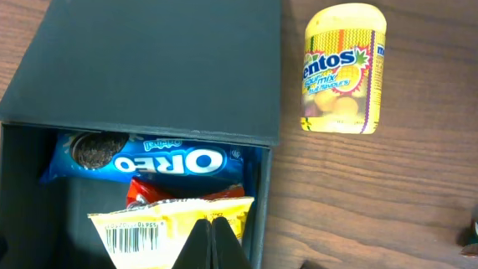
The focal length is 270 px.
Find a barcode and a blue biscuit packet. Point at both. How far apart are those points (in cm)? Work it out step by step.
Barcode: pixel (129, 240), depth ≈ 18.3 cm
Blue biscuit packet: pixel (182, 164), depth ≈ 22.0 cm
Offset across the image ≈ 5.8 cm
Depth offset = 22.0 - 18.3 = 3.7 cm
Total distance = √(offset across the image² + depth offset²) = √(5.8² + 3.7²) = 6.9 cm
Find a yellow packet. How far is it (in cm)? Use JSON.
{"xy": [144, 232], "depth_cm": 18.2}
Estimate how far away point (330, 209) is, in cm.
24.9
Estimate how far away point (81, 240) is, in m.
0.28
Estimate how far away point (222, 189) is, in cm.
22.4
